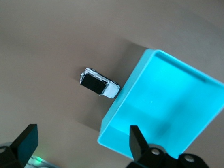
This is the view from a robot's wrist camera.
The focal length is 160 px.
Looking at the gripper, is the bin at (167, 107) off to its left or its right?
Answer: Should be right.
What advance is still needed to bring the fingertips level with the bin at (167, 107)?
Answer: Estimated 0.281 m.
